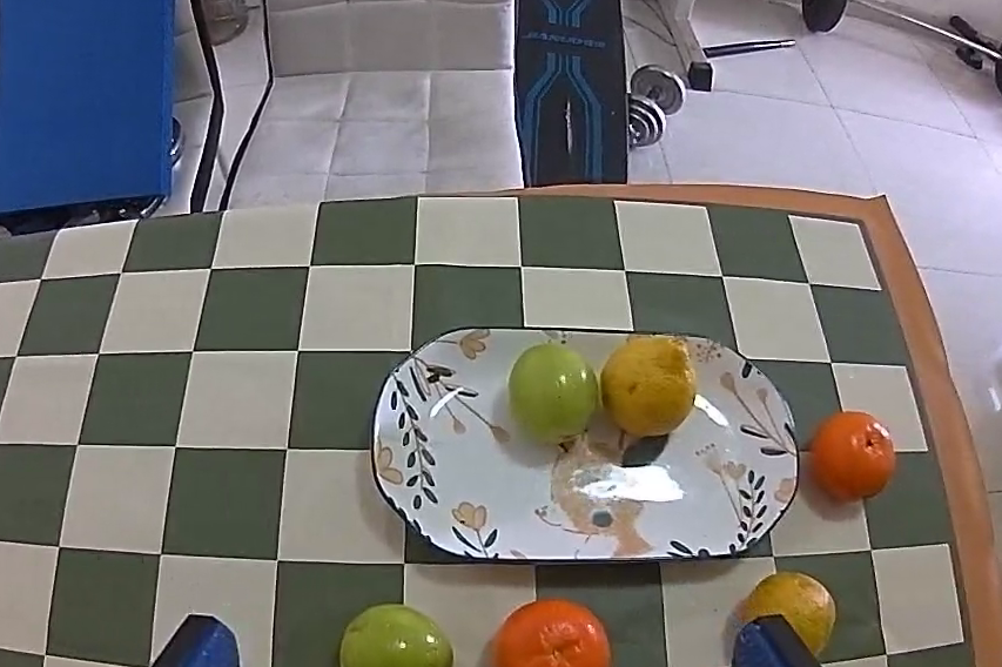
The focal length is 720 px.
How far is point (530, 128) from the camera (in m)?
1.43
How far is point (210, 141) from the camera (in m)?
1.01
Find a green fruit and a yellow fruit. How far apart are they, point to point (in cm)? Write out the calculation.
Green fruit: pixel (550, 382), depth ≈ 42.2 cm
Yellow fruit: pixel (649, 382), depth ≈ 41.7 cm
Offset across the image ≈ 5.8 cm
Depth offset = 42.2 - 41.7 = 0.5 cm
Total distance = √(offset across the image² + depth offset²) = √(5.8² + 0.5²) = 5.8 cm
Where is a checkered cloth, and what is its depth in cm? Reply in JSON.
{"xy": [146, 429], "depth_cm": 45.6}
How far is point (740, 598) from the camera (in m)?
0.42
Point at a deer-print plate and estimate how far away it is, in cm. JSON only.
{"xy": [491, 493], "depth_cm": 44.1}
